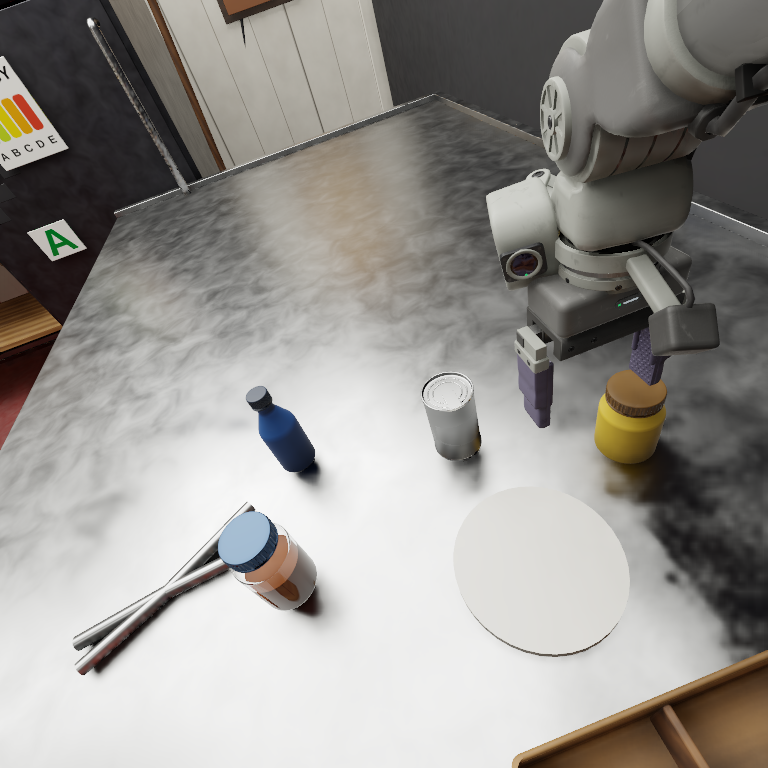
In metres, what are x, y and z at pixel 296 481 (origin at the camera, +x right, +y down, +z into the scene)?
(-0.112, 0.125, 0.555)

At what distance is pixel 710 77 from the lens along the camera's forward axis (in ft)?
0.488

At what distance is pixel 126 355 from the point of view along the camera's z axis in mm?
886

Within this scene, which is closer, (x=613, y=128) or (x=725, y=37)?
(x=725, y=37)

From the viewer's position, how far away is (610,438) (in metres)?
0.444

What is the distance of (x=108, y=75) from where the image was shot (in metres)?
1.385

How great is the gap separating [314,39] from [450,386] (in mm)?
2804

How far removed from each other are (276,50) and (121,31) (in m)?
1.348

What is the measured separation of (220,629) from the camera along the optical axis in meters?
0.447

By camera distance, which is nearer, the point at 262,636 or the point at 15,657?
the point at 262,636

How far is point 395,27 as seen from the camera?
2.205 m

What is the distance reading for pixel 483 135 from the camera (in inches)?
49.14

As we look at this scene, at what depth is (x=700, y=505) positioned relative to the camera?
0.414m

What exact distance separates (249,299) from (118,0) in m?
1.322

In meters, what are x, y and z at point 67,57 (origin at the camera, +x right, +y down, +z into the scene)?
(-0.977, -1.008, 1.334)

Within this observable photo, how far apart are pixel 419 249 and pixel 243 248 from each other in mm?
498

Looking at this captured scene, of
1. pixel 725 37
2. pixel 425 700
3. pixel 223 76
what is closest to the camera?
pixel 725 37

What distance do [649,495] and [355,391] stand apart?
0.386 metres

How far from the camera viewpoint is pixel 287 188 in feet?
4.450

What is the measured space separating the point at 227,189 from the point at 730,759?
5.643 feet

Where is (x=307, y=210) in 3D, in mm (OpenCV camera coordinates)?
(-210, -477, 1187)

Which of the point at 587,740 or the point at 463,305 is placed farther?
the point at 463,305

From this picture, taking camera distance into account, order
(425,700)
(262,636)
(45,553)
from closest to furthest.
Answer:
1. (425,700)
2. (262,636)
3. (45,553)
